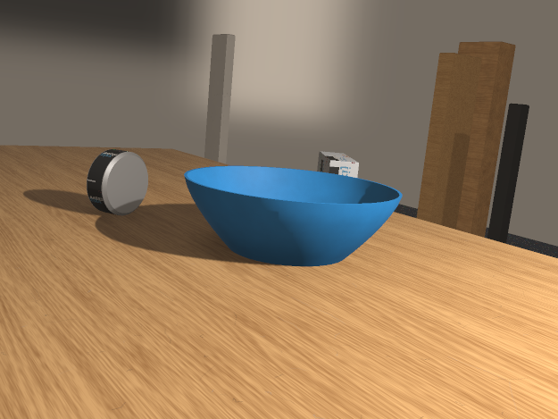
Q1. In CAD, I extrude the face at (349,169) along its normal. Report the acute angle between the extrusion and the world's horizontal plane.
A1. 0°

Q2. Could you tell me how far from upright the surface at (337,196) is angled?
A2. 32°

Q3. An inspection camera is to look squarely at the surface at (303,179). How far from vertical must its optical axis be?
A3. 67°

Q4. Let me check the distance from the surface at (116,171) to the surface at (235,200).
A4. 9.6 inches

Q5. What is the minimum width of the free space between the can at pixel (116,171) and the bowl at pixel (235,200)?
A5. 4.2 inches

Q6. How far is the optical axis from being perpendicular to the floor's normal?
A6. 11°

